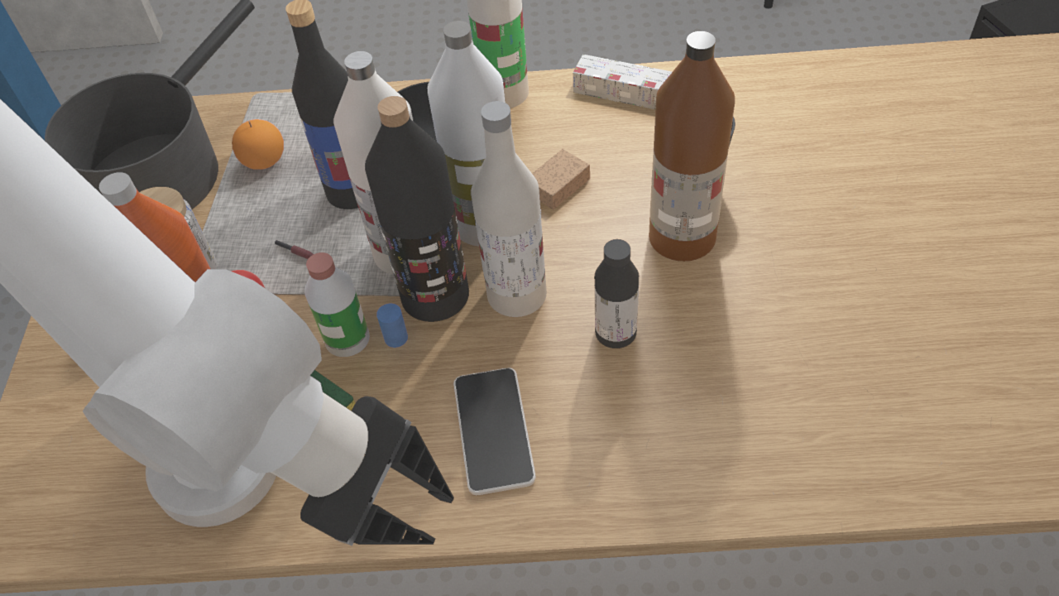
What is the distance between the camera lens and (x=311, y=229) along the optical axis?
129.8 centimetres

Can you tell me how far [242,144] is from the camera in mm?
1329

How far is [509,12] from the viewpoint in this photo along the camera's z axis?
1304mm

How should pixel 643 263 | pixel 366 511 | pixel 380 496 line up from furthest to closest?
pixel 643 263
pixel 380 496
pixel 366 511

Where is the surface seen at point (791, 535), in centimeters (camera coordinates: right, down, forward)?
(27.2, 24.7, 99.0)

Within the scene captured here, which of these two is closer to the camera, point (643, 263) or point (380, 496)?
point (380, 496)

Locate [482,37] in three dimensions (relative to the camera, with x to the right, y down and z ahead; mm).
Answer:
(-65, -365, 1334)

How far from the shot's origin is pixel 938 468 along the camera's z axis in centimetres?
102.6

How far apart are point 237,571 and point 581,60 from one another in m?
0.863

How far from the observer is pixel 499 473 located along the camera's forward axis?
1045mm

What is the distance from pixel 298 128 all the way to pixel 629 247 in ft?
2.061

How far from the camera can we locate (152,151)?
1413 mm

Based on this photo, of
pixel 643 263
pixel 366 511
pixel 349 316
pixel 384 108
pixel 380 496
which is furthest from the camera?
pixel 643 263

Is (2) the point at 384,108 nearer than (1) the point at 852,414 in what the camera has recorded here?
Yes

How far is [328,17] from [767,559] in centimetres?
223.0

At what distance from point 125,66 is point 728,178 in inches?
95.64

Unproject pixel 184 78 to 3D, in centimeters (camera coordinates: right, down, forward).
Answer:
(-48.7, -31.1, 134.6)

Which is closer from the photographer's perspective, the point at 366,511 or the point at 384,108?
the point at 366,511

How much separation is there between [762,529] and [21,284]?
2.430 ft

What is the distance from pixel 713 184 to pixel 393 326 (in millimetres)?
416

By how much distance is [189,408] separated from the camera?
0.614 m

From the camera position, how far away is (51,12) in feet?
9.918

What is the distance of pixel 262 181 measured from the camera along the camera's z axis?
1362 millimetres
